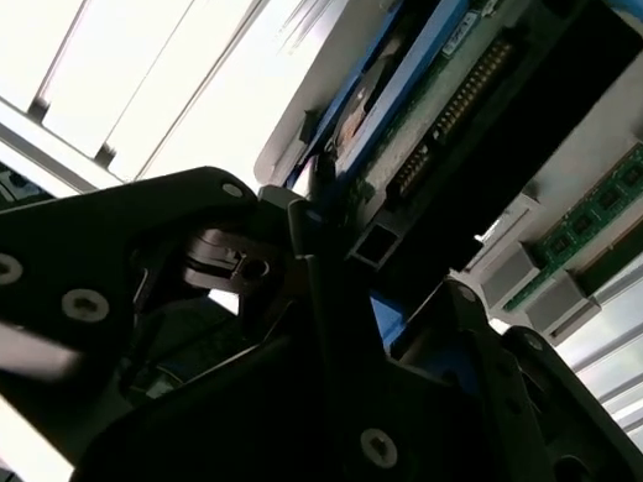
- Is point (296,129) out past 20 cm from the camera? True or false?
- true
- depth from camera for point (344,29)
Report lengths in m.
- 0.219 m from the camera.
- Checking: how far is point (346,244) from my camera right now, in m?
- Roughly 0.116 m.
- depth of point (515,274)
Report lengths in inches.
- It's about 10.6 in away.
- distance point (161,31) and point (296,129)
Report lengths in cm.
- approx 7.8 cm
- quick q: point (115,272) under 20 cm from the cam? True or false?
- true
